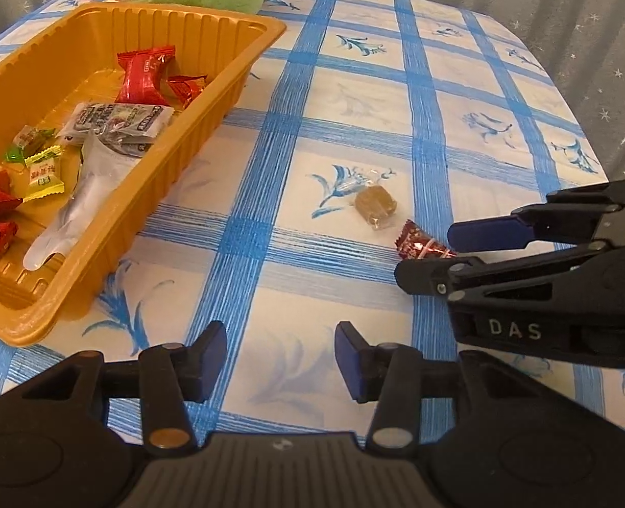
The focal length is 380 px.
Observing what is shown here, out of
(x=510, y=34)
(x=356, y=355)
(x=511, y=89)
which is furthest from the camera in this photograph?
(x=510, y=34)

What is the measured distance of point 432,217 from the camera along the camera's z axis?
246 mm

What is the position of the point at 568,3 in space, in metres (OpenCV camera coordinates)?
(0.533, -0.488, 0.509)

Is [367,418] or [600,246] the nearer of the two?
[600,246]

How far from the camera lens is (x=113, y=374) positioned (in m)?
0.083

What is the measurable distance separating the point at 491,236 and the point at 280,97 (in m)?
0.201

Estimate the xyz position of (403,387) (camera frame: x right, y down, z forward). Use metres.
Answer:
(0.020, 0.030, 0.079)

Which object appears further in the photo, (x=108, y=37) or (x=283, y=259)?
(x=108, y=37)

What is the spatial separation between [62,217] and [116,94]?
15.8cm

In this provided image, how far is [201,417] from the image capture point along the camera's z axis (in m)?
0.161

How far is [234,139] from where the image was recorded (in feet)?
0.866

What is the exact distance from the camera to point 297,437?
0.062 metres

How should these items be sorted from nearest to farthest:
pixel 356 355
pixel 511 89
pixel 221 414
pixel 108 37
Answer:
pixel 356 355 < pixel 221 414 < pixel 108 37 < pixel 511 89

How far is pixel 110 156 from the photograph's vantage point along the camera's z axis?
21.7 cm

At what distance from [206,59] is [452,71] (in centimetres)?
26.2

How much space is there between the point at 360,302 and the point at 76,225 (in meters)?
0.163

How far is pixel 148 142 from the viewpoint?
230 mm

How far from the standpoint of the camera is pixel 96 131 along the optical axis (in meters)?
0.222

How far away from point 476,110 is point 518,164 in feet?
0.241

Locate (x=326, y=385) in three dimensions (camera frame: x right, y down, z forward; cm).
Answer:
(0.7, 6.4, 17.8)

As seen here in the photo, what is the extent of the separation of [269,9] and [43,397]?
48.4 cm

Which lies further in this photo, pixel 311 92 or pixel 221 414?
pixel 311 92

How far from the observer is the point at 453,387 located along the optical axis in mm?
87
